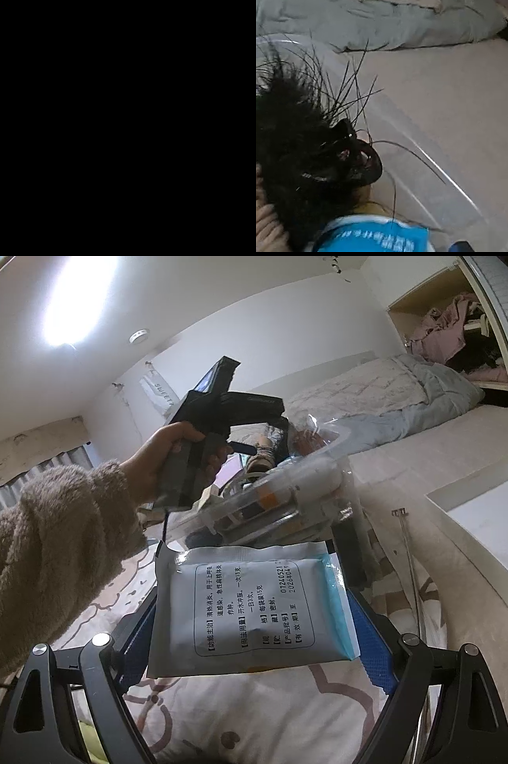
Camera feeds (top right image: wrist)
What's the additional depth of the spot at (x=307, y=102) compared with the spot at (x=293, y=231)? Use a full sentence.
The extra depth of the spot at (x=307, y=102) over the spot at (x=293, y=231) is 4.6 centimeters.
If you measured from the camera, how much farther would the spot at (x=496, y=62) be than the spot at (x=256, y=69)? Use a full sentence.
The camera's distance to the spot at (x=496, y=62) is greater than its distance to the spot at (x=256, y=69) by 60.0 centimeters.
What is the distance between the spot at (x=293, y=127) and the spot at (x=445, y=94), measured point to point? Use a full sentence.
A string stretched from the spot at (x=293, y=127) to the spot at (x=445, y=94) would measure 48.8 centimeters.
